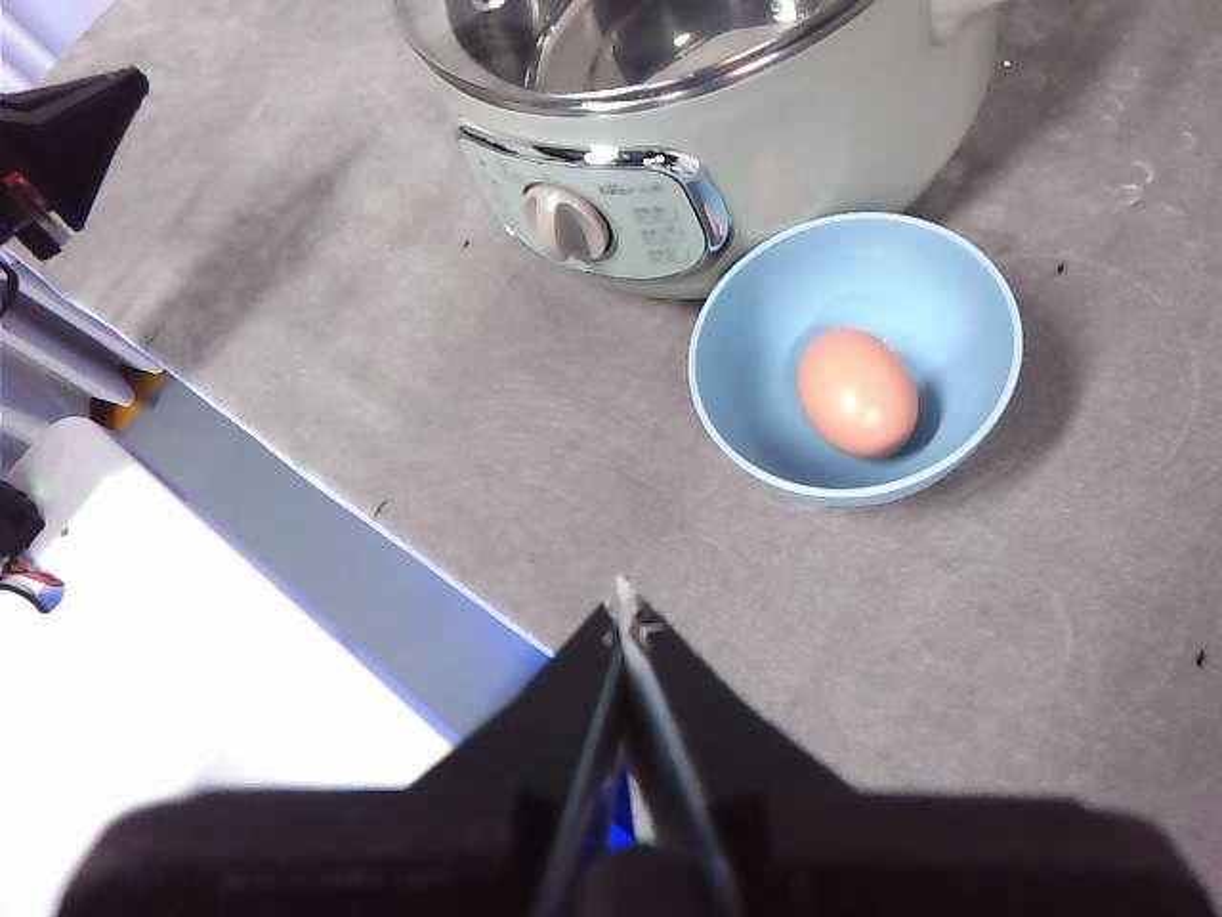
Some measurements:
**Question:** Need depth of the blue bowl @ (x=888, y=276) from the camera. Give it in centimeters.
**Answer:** 35.1 cm

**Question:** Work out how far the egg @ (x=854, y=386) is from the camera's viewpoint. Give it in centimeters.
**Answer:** 33.0 cm

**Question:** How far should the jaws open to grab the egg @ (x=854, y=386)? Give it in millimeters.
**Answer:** 55 mm

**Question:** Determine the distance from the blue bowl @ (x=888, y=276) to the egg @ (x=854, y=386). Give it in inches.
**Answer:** 2.2 in

